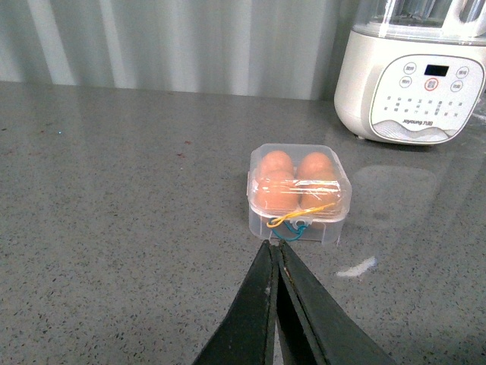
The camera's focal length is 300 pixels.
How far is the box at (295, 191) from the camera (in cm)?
28.6
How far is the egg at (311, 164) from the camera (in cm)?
31.7
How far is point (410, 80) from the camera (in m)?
0.433
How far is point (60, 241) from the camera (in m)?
0.284
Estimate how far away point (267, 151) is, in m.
0.337
